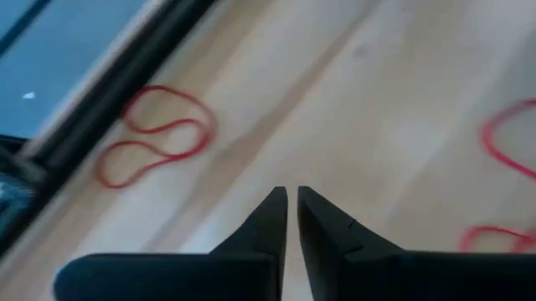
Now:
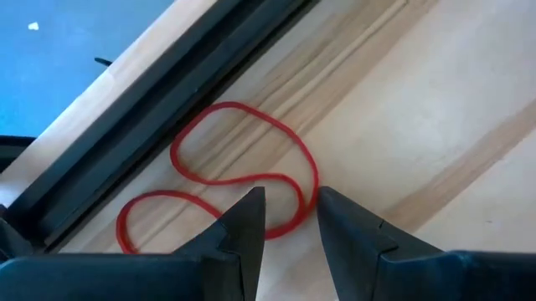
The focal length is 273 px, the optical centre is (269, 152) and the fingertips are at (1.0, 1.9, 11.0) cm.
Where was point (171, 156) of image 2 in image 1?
[125, 120]
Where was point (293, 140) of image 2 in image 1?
[194, 102]
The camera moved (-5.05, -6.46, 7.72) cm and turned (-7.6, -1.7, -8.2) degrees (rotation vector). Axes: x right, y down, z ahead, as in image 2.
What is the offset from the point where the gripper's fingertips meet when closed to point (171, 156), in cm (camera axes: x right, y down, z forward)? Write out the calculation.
Match in image 1: (125, 120)
Lens distortion: small
With the camera's turn undone = (125, 120) rotated by (7.6, 1.7, 8.2) degrees = (140, 63)
Disparity in y = 63 - 156 = -93 px
Pixels from centre = 63 - 152 = -89 px
Depth = (focal length × move down - pixels from centre × move ahead) / disparity = (273 × (-6.46) - (-89) × 7.72) / (-93) = (-1763.58 - (-687.08)) / (-93) = -1076.5 / (-93) = 11.6 cm
Right of the camera = (x - centre x) × depth / focal length = (171 - 269) × 11.6 / 273 = -4.2 cm
Down from the camera = (y - centre y) × depth / focal length = (156 - 152) × 11.6 / 273 = 0.2 cm
Offset = (right, down, depth) - fingertips = (-4.2, 0.2, 11.6) - (1.0, 1.9, 11.0) = (-5.2, -1.7, 0.6) cm
Between the fingers? no
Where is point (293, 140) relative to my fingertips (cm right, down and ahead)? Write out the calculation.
Match in image 1: (194, 102)
Lens distortion: small
With the camera's turn undone = (194, 102) rotated by (7.6, 1.7, 8.2) degrees = (211, 54)
Disparity in y = 54 - 140 = -86 px
Pixels from centre = 54 - 152 = -98 px
Depth = (focal length × move down - pixels from centre × move ahead) / disparity = (273 × (-6.46) - (-98) × 7.72) / (-86) = (-1763.58 - (-756.56)) / (-86) = -1007.02 / (-86) = 11.7 cm
Right of the camera = (x - centre x) × depth / focal length = (293 - 269) × 11.7 / 273 = 1.0 cm
Down from the camera = (y - centre y) × depth / focal length = (140 - 152) × 11.7 / 273 = -0.5 cm
Offset = (right, down, depth) - fingertips = (1.0, -0.5, 11.7) - (1.0, 1.9, 11.0) = (0.0, -2.4, 0.7) cm
Between the fingers? no
